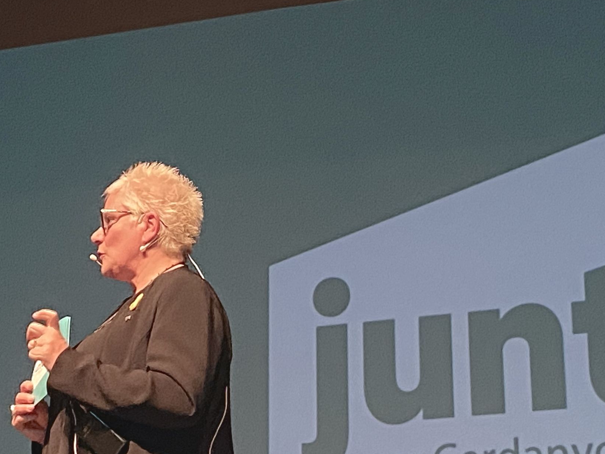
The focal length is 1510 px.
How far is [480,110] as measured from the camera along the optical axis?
4.04 metres

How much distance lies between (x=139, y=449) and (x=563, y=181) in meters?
1.77

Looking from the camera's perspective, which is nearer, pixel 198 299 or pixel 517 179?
pixel 198 299

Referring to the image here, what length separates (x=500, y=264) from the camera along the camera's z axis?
3.88 m

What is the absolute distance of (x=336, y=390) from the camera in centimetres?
393

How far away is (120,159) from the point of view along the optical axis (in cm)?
431

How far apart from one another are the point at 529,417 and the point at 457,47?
103 centimetres

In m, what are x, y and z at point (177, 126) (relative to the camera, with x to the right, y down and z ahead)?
(-0.36, -0.28, 4.29)

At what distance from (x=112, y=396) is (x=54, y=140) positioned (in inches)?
81.7

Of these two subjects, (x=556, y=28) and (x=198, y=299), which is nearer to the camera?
(x=198, y=299)

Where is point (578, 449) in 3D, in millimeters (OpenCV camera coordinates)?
(671, 543, 3682)

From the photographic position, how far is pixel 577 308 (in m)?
3.78

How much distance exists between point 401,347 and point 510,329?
0.93ft

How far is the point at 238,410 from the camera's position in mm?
4007

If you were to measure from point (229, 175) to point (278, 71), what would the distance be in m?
0.33

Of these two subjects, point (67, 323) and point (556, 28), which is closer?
point (67, 323)

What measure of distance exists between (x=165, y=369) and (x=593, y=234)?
1678 millimetres

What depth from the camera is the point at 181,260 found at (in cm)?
273

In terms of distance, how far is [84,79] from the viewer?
443 centimetres

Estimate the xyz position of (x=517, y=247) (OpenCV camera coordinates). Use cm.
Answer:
(55, 5, 389)

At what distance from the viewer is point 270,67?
426 cm
